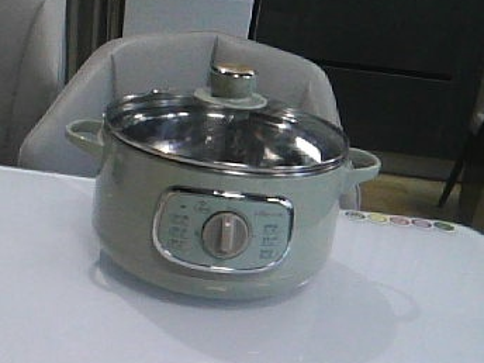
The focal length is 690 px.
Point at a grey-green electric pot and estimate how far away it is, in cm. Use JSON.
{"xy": [217, 194], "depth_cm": 57.5}
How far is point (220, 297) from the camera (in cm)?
62.8
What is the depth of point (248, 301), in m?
0.664
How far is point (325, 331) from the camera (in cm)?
63.0
